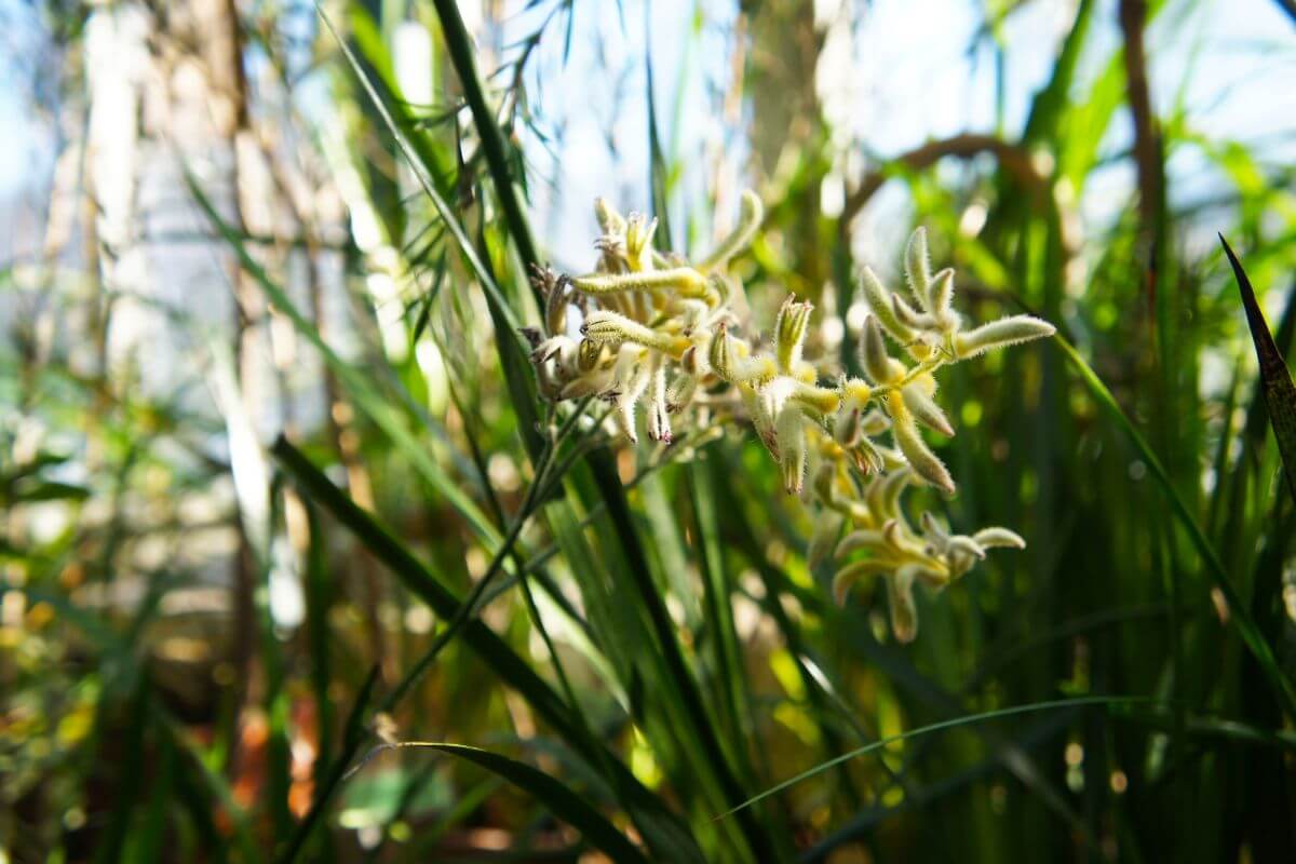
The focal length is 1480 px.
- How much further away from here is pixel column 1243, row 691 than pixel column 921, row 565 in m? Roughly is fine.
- 0.08 meters
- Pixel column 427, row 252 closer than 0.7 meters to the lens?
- yes
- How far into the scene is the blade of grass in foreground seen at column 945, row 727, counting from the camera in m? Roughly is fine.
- 0.36 meters
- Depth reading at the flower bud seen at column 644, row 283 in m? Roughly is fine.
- 0.32 meters
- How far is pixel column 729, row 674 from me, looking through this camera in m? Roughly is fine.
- 0.44 meters
